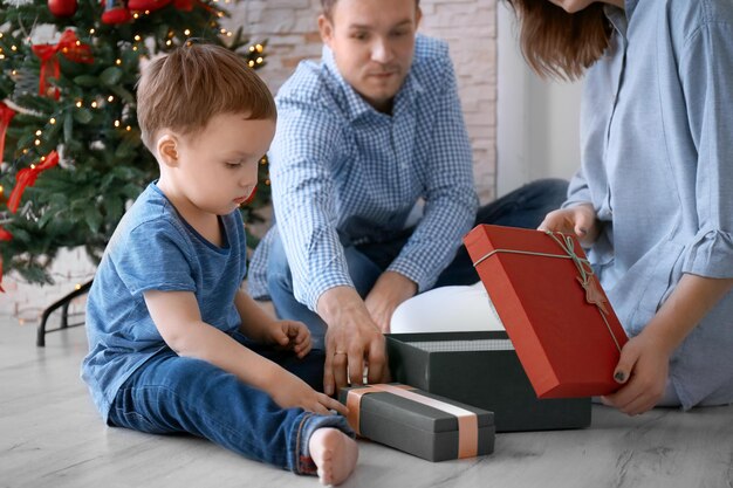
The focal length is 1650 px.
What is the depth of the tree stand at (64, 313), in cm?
292.8
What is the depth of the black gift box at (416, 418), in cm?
198.1
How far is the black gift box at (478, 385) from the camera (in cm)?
209.3
